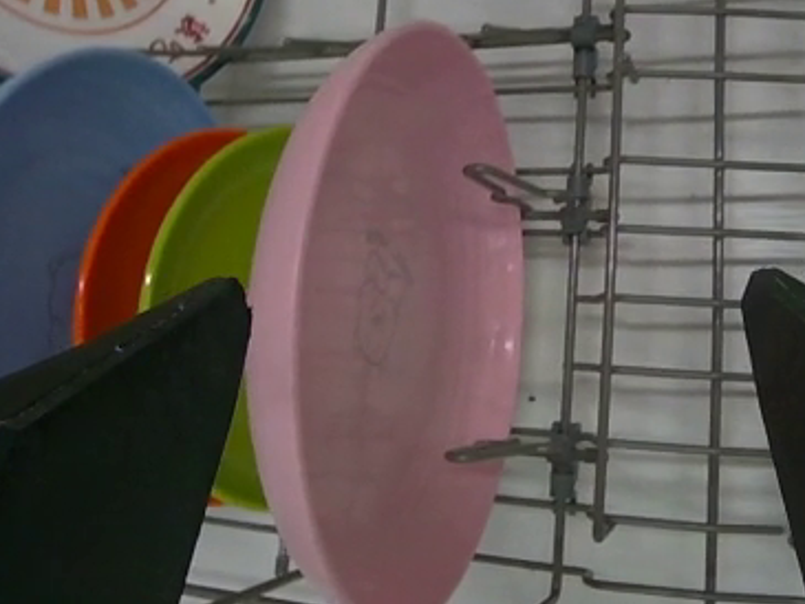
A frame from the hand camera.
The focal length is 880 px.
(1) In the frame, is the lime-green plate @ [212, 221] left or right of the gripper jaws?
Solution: Left
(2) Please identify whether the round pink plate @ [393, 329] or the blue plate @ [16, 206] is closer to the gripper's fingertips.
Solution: The round pink plate
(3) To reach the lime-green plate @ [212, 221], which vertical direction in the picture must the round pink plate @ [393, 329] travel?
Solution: Up
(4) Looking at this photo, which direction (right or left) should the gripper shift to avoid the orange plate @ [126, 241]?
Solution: Right
